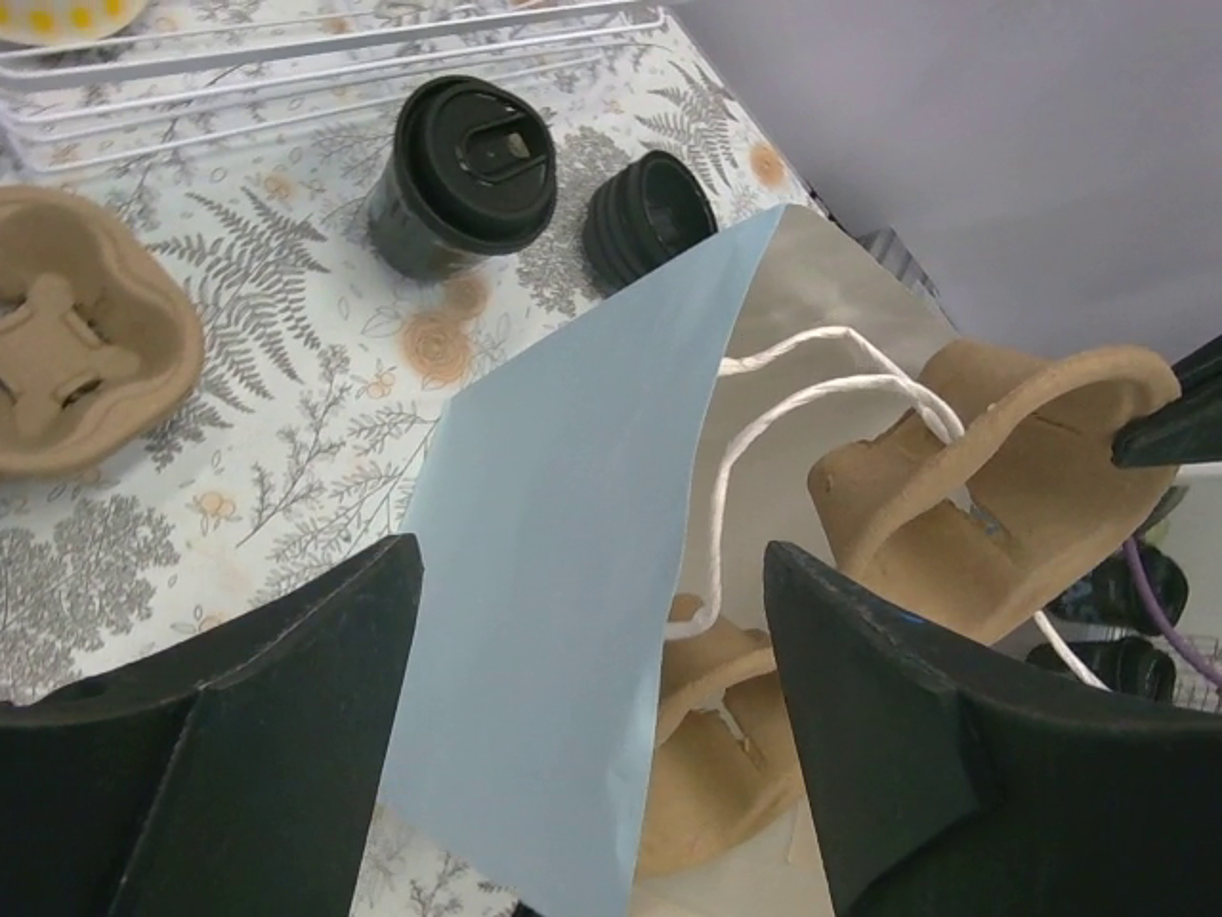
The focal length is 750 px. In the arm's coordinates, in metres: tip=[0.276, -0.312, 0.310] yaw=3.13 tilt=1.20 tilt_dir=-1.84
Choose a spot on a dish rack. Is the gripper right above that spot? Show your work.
Dish rack: at (205, 71)
Where the gripper would land: (282, 613)
Offset right in the image: about -0.073 m
Offset up in the image: about 0.284 m
Image right, in the arm's axes = (cos(yaw), sin(yaw)) = (cos(3.13), sin(3.13)) = (-1.000, 0.012)
Image up, in the arm's axes = (-sin(yaw), cos(yaw)) = (-0.012, -1.000)
Move = offset right * image right + offset up * image up = -0.073 * (-1.000, 0.012) + 0.284 * (-0.012, -1.000) = (0.070, -0.285) m
New position = tip + move = (0.276, -0.312) + (0.070, -0.285) = (0.346, -0.597) m
Length of the move = sqrt(0.070^2 + (-0.285)^2) = 0.293 m
Lined up (within 0.02 m)? 0.293 >= 0.02, so no
